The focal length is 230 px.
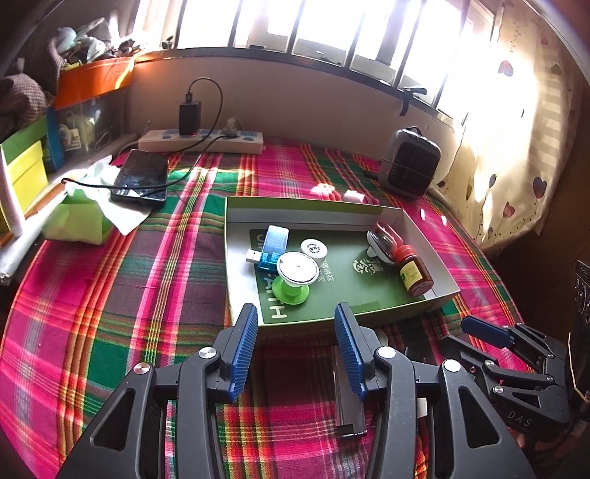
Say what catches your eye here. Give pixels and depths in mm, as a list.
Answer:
- small grey heater [411,162]: 379 mm
- white cap [313,250]: 221 mm
- power strip [203,142]: 369 mm
- phone [142,177]: 248 mm
- shallow green box [334,208]: 272 mm
- red-and-white gadget [382,240]: 268 mm

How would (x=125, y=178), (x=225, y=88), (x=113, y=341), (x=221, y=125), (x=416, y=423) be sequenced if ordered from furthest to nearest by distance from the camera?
(x=221, y=125), (x=225, y=88), (x=125, y=178), (x=113, y=341), (x=416, y=423)

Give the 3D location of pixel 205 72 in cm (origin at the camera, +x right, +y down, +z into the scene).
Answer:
(-20.5, -41.2, 37.5)

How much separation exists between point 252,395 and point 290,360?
41 mm

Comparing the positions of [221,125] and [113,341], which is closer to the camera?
[113,341]

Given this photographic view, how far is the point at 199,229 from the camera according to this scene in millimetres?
229

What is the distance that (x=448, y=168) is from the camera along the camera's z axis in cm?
53.0

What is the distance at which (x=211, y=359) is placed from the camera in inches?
2.89

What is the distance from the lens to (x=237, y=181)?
31.7 cm

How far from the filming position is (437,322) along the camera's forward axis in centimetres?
21.3

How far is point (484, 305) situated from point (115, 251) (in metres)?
0.491

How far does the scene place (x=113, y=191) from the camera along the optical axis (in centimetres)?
19.7

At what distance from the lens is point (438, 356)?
0.592 ft

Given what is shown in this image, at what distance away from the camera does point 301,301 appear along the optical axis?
0.193 meters

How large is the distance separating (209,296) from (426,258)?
25.8cm

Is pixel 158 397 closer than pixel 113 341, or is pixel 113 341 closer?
pixel 158 397

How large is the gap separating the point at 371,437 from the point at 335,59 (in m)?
0.667

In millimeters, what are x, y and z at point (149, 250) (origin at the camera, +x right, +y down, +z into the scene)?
(-147, 0, 199)
